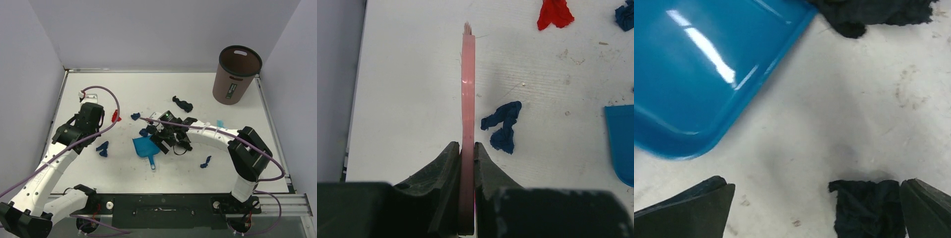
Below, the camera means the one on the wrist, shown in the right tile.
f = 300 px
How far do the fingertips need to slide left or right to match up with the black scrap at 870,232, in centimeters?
3.5 to the right

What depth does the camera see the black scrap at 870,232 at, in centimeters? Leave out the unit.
19.0

